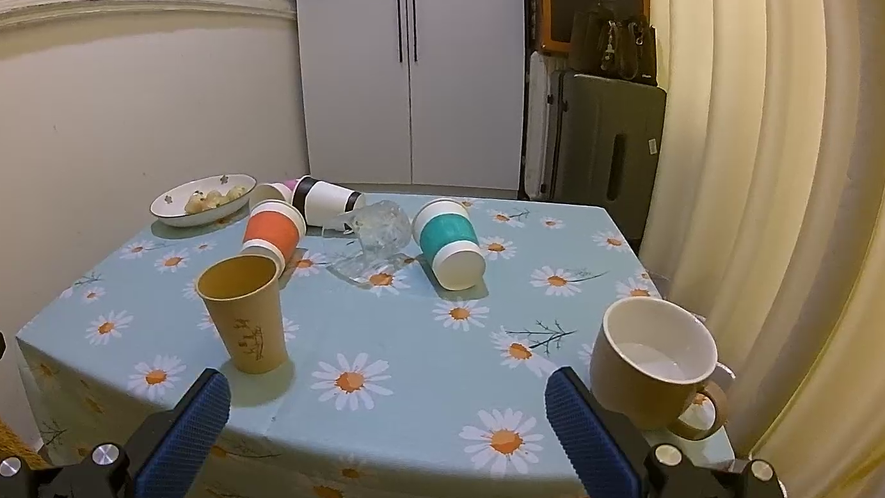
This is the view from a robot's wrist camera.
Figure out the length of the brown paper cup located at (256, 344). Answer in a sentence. Physically, the brown paper cup located at (256, 344) is about 4.1 inches in length.
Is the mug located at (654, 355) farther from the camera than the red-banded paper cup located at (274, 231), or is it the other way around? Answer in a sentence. Between the mug located at (654, 355) and the red-banded paper cup located at (274, 231), the object deeper in the scene is the red-banded paper cup.
